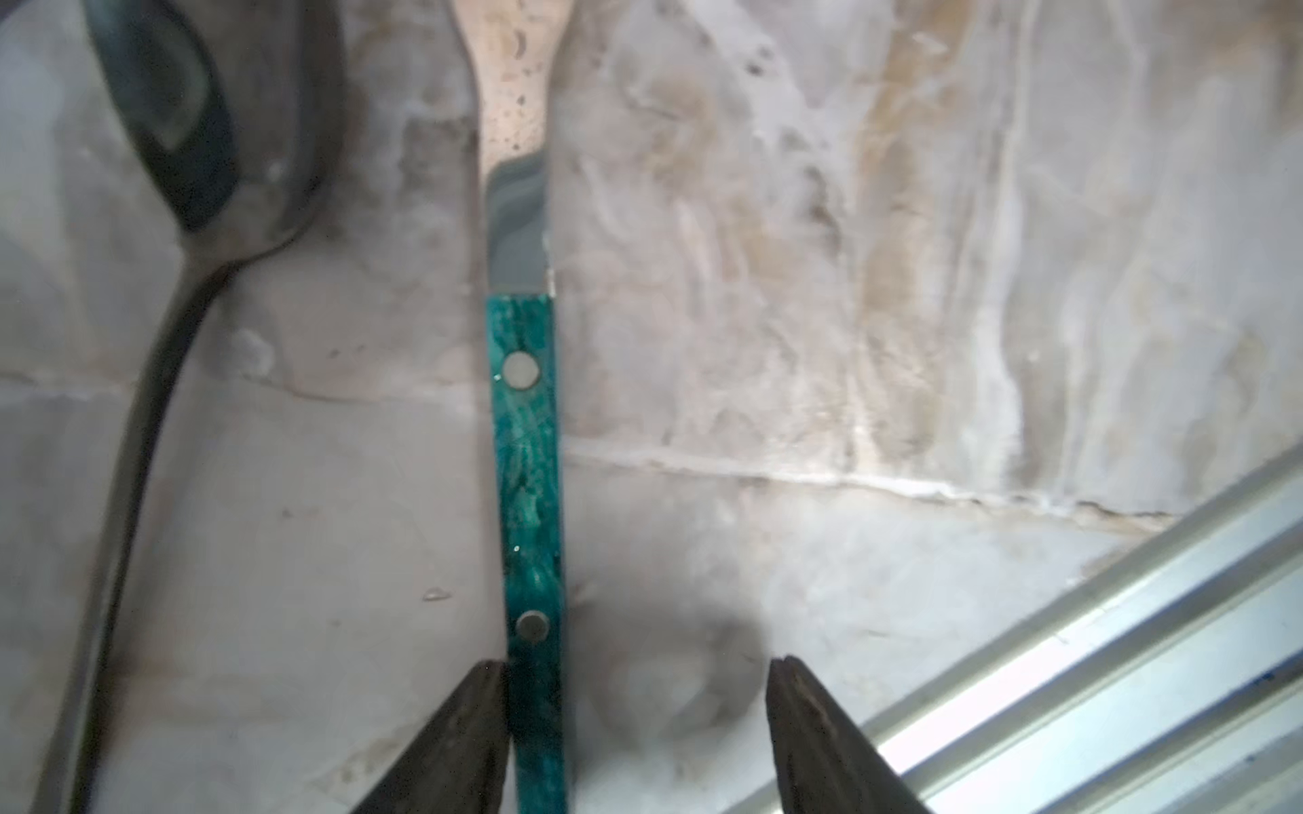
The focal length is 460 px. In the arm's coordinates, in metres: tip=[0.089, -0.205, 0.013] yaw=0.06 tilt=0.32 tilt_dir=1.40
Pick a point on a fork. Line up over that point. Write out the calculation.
Fork: pixel (528, 457)
Spot straight below the gripper: (643, 668)
Error right in the picture ~ -0.021 m
Error up in the picture ~ 0.045 m
Picture right, in the arm's axes = (cos(yaw), sin(yaw)) = (cos(0.06), sin(0.06)) = (0.998, 0.060)
Picture up, in the arm's axes = (-sin(yaw), cos(yaw)) = (-0.060, 0.998)
Move = error right * picture right + error up * picture up = -0.021 * (0.998, 0.060) + 0.045 * (-0.060, 0.998) = (-0.024, 0.044) m
Goal = tip + move = (0.089, -0.205) + (-0.024, 0.044) = (0.065, -0.161) m
Distance to move = sqrt((-0.024)**2 + 0.044**2) = 0.050 m
Already lined up (within 0.02 m)? 0.050 >= 0.02, so no
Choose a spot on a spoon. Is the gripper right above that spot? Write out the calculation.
Spoon: pixel (176, 140)
Spot straight below the gripper: (643, 668)
Error right in the picture ~ -0.073 m
Error up in the picture ~ 0.094 m
Picture right, in the arm's axes = (cos(yaw), sin(yaw)) = (cos(0.06), sin(0.06)) = (0.998, 0.060)
Picture up, in the arm's axes = (-sin(yaw), cos(yaw)) = (-0.060, 0.998)
Move = error right * picture right + error up * picture up = -0.073 * (0.998, 0.060) + 0.094 * (-0.060, 0.998) = (-0.078, 0.089) m
Goal = tip + move = (0.089, -0.205) + (-0.078, 0.089) = (0.011, -0.116) m
Distance to move = sqrt((-0.078)**2 + 0.089**2) = 0.118 m
Lined up (within 0.02 m)? 0.118 >= 0.02, so no
